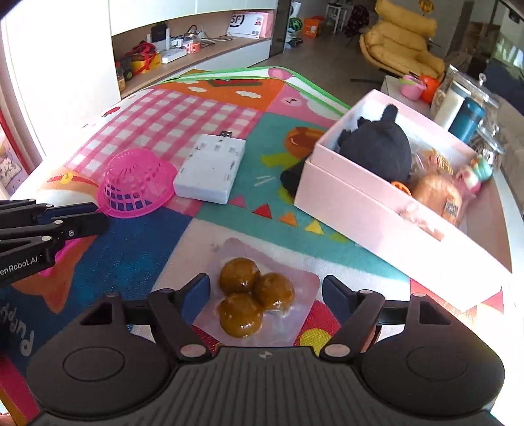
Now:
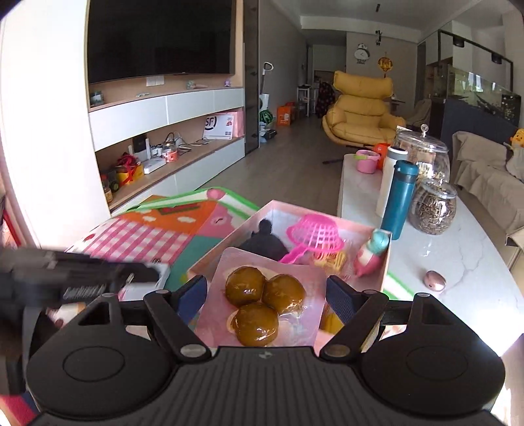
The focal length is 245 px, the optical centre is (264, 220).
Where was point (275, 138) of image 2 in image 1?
[300, 47]
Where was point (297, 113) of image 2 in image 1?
[324, 28]
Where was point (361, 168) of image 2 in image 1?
[406, 93]
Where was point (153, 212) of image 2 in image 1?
[202, 84]
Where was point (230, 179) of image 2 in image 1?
hidden
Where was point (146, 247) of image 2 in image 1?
[199, 120]
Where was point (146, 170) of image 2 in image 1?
[164, 60]
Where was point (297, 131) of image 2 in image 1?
[322, 45]
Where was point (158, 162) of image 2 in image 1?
[178, 52]
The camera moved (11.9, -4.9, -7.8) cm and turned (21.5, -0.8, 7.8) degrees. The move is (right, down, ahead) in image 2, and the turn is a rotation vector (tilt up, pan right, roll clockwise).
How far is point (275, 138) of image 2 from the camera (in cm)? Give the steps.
Match in image 1: (300, 47)
Lens distortion: too large to triangulate
Depth: about 323.8 cm
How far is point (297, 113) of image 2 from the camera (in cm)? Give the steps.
Match in image 1: (324, 28)
Lens distortion: too large to triangulate
Depth: about 474.9 cm
